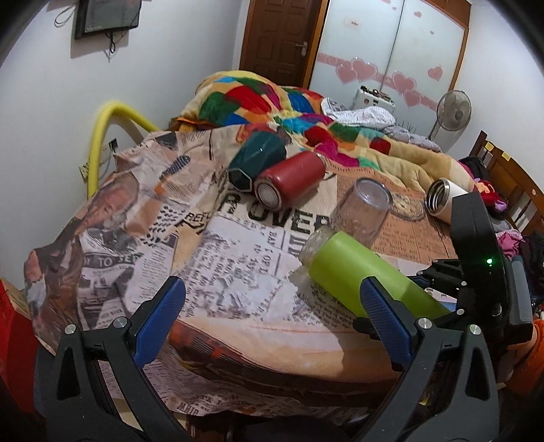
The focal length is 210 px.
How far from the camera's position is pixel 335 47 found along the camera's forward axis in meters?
1.43

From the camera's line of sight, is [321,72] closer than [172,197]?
No

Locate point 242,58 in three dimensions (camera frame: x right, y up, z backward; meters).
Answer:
(-0.391, 2.095, -2.119)

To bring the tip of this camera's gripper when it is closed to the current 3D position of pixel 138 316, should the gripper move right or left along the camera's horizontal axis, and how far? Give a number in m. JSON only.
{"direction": "left", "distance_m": 0.058}

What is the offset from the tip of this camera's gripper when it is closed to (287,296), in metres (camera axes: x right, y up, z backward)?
(0.016, -0.048, -0.082)

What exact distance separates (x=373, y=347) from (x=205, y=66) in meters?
2.34

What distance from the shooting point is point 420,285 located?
17.1 centimetres

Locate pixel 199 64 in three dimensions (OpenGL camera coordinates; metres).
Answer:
(-0.695, 1.479, -1.499)

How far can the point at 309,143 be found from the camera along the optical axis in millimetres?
690

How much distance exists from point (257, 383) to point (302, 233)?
205mm

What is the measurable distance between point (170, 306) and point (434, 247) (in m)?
0.40

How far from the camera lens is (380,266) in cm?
17.6

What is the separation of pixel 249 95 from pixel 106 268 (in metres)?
0.68

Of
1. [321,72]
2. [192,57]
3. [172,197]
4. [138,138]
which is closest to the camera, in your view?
[172,197]

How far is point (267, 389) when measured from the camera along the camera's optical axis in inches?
8.10

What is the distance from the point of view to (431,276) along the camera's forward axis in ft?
0.53

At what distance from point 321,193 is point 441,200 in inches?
9.61

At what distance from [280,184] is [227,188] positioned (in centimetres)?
10.6

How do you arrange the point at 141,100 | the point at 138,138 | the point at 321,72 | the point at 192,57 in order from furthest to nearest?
the point at 321,72
the point at 192,57
the point at 138,138
the point at 141,100

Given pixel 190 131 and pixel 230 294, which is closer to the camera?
pixel 230 294

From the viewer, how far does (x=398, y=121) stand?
5.685 ft

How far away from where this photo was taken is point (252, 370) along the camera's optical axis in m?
0.17

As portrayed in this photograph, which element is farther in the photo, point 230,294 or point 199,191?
point 199,191

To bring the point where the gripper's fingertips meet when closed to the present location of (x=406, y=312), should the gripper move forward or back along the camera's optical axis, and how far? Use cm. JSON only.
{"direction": "back", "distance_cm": 5.8}

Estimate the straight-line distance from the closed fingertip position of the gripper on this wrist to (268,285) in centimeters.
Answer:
9.7

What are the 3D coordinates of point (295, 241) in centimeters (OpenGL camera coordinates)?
(2.9, -2.8, -26.5)

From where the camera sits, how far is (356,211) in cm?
22.5
